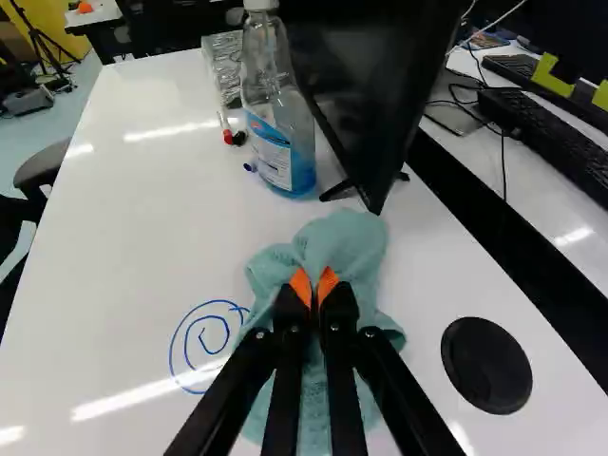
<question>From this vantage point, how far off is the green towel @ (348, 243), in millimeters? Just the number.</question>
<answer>206</answer>
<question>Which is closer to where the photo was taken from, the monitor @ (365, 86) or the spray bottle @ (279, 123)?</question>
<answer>monitor</answer>
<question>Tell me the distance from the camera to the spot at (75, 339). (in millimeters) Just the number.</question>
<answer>241</answer>
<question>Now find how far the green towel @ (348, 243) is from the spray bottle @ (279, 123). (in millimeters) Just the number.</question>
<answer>168</answer>
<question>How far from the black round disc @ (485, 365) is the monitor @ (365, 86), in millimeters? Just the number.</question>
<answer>304</answer>
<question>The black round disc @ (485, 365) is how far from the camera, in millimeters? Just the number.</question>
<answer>225</answer>
